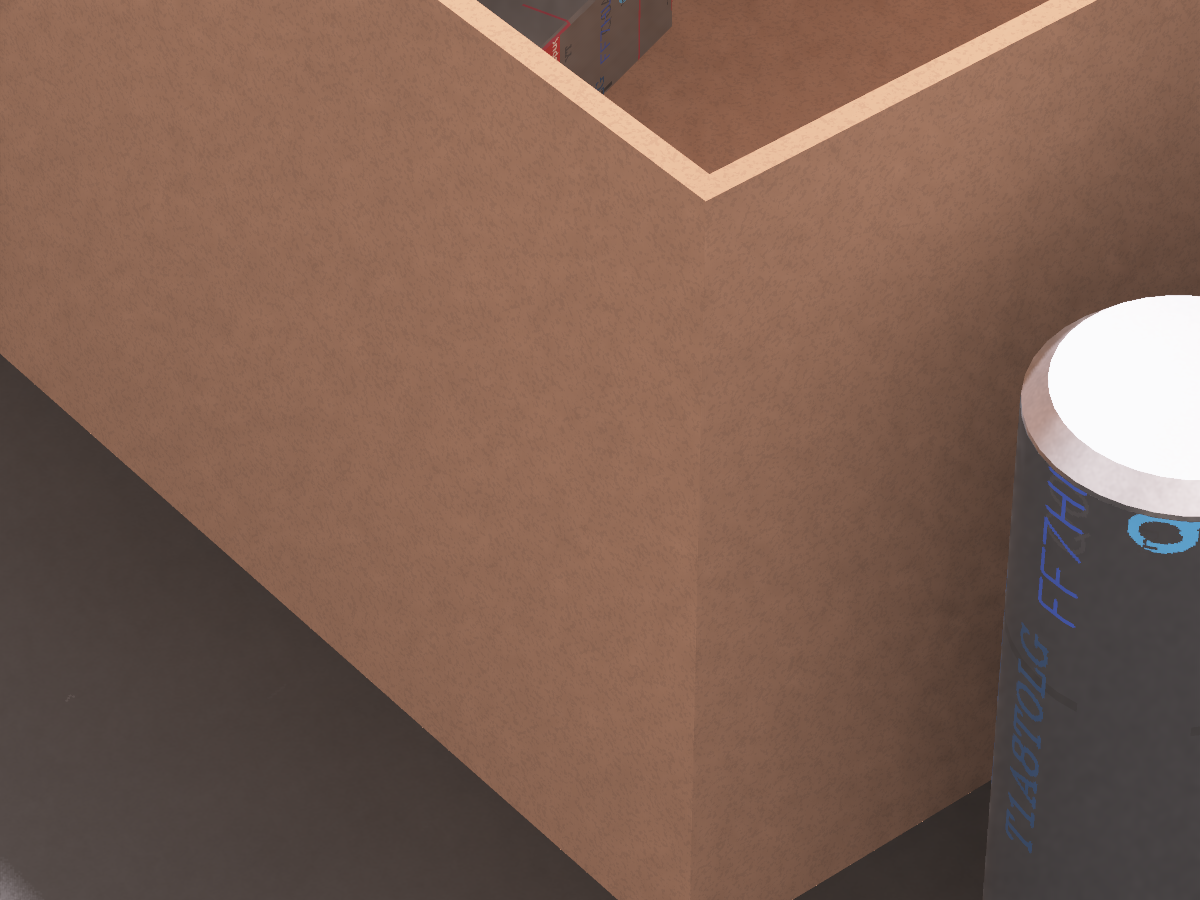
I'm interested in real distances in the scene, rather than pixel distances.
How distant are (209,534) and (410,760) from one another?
72 millimetres

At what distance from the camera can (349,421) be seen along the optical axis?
0.93 m

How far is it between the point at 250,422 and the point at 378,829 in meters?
0.08

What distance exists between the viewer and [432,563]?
3.054 ft

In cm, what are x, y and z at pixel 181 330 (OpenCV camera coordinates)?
(-7.7, -2.2, 97.1)

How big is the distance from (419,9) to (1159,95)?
0.408ft

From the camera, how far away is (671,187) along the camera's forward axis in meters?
0.81

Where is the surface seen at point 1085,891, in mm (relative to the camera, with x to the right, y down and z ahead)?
(81, 73, 871)

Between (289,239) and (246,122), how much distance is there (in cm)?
2.2

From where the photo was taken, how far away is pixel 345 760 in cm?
95.6

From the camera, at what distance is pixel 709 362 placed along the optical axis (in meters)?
0.83

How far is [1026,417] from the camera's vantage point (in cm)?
82.9

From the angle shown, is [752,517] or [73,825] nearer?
[752,517]

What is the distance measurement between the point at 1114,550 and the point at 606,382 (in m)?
0.09

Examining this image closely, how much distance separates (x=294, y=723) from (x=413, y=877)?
4.5cm

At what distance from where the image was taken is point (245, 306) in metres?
0.95

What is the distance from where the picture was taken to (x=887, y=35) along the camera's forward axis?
111.6 cm

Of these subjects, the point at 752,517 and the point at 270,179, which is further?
the point at 270,179

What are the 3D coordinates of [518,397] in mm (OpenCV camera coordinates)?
(-14, -9, 880)

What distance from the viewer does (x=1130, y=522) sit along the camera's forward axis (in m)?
0.82
